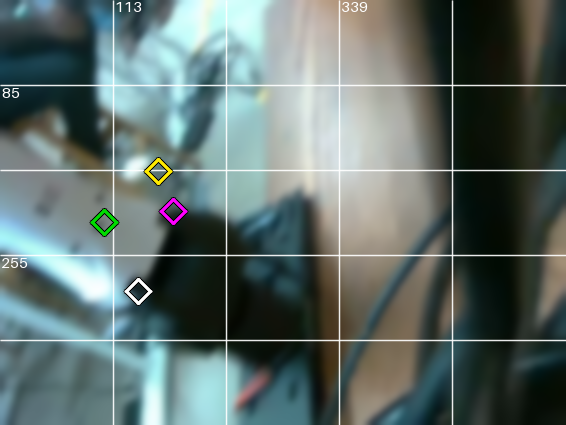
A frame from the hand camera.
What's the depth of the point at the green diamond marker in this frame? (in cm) 36.0 cm
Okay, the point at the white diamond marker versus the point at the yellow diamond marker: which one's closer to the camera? the point at the white diamond marker
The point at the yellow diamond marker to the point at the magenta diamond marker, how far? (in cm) 222.6 cm
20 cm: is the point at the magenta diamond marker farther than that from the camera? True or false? true
